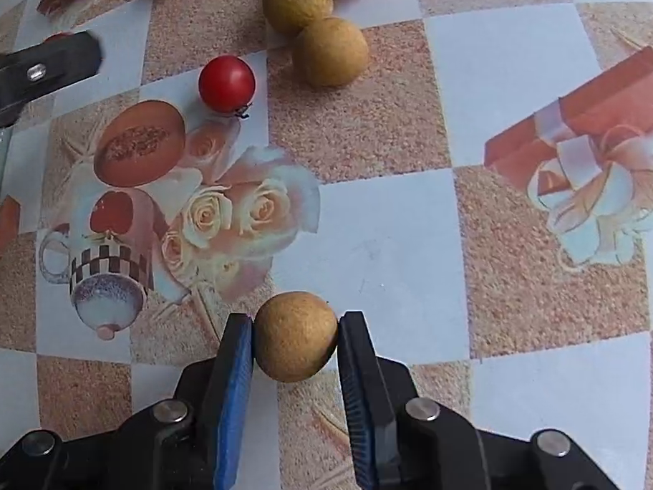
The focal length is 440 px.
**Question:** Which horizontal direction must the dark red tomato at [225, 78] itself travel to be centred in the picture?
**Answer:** right

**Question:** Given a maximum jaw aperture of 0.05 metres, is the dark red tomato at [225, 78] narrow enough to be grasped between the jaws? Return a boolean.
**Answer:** true

